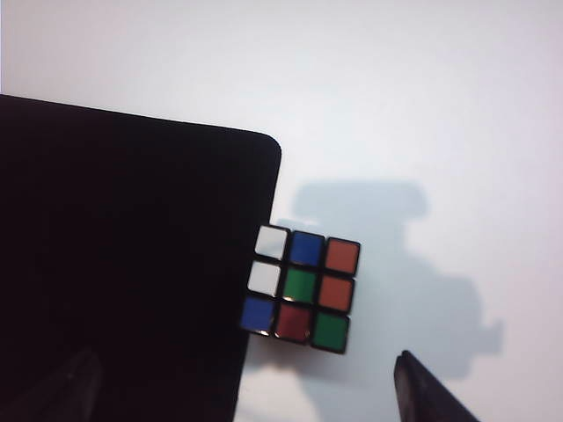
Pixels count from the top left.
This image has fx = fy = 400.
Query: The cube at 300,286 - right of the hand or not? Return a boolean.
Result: True
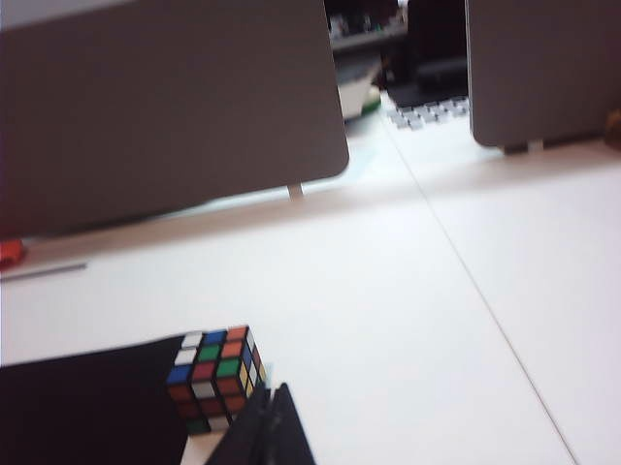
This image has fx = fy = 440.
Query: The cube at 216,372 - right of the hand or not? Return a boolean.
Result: False
